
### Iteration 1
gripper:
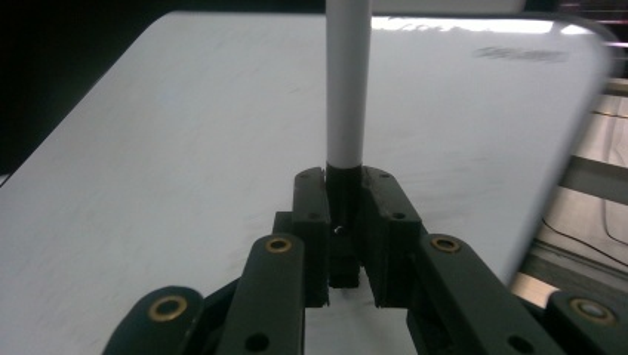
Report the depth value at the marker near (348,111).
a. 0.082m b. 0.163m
a.
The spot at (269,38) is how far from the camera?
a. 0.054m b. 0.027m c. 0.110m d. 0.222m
d.
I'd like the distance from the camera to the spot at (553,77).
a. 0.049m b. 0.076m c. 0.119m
c.

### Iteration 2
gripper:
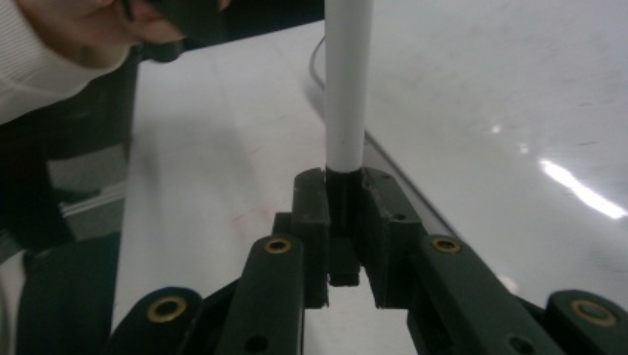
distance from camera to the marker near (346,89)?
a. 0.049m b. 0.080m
b.
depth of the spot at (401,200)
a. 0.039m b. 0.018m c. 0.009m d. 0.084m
d.
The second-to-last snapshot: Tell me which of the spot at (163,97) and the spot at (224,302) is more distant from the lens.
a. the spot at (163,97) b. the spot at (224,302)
a.
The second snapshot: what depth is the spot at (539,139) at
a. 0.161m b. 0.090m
a.
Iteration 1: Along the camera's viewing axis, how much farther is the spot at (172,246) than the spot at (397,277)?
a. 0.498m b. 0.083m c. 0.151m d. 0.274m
b.
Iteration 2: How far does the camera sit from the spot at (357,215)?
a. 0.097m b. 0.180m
a.
